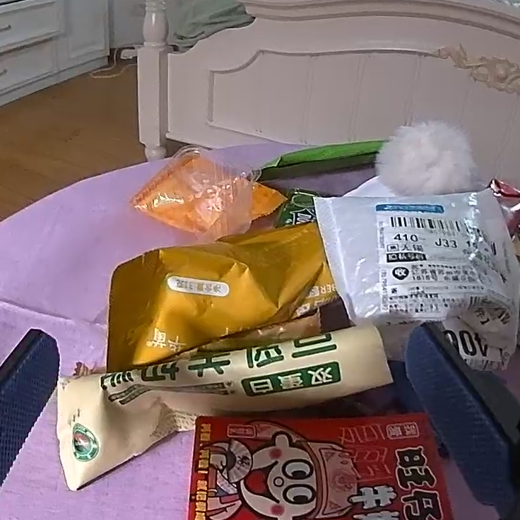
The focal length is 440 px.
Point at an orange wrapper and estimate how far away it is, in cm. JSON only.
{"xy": [203, 201], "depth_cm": 26.3}
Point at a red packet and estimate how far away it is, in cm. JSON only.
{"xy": [510, 198], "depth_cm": 24.2}
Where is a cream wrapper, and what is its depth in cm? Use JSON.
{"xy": [221, 385], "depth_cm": 12.5}
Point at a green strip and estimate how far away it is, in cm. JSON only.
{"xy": [319, 156], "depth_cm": 28.7}
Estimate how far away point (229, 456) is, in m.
0.124
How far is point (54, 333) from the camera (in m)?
0.194
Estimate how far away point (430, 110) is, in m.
0.975
